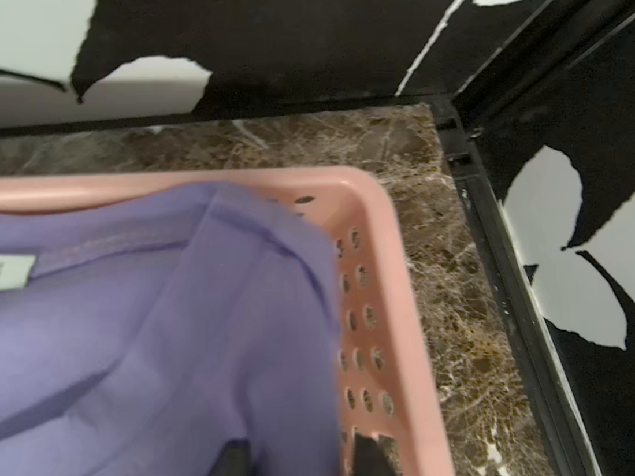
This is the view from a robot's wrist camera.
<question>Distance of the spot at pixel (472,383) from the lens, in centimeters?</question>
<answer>Maybe 23.6 centimeters.</answer>
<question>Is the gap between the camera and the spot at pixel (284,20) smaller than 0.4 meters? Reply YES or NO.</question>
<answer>YES</answer>
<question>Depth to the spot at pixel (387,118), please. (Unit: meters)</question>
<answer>Somewhere near 0.269 meters.</answer>
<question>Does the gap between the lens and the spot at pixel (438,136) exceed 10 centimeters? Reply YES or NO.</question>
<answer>YES</answer>
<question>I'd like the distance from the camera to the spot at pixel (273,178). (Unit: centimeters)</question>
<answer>I'd estimate 14.3 centimeters.</answer>
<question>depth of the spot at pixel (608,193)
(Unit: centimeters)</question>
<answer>Roughly 26.5 centimeters.</answer>
